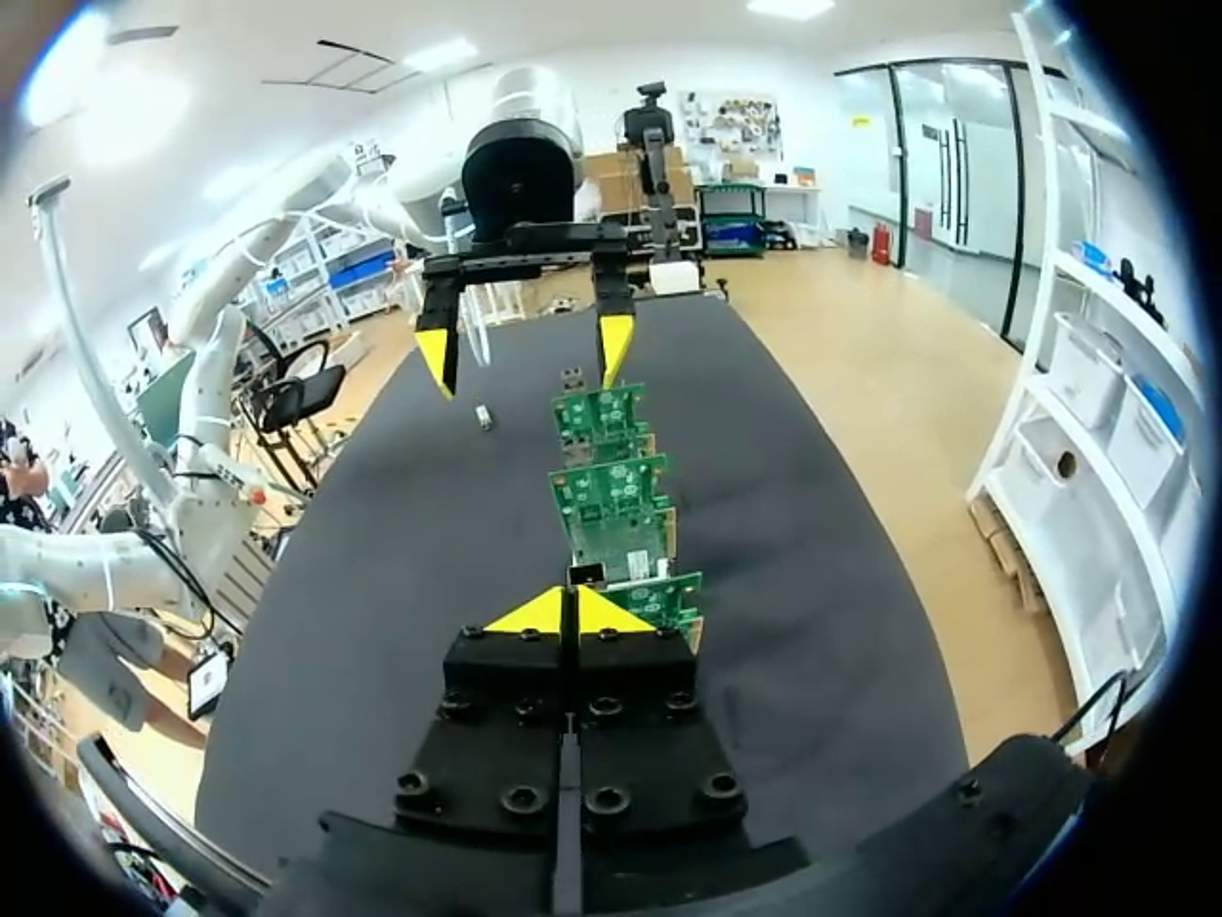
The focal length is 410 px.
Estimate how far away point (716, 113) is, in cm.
292.5
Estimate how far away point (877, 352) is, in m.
1.773
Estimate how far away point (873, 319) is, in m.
2.053
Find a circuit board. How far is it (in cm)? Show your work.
Position in the image: (617, 516)
Endpoints: (566, 530), (674, 512)
Size in the image = √((674 − 566)² + (530 − 512)²) = 109 px
True size ≈ 6.7 cm
Depth = focal length × true size / size in the image = 410 × 6.7 / 109 = 25.2 cm
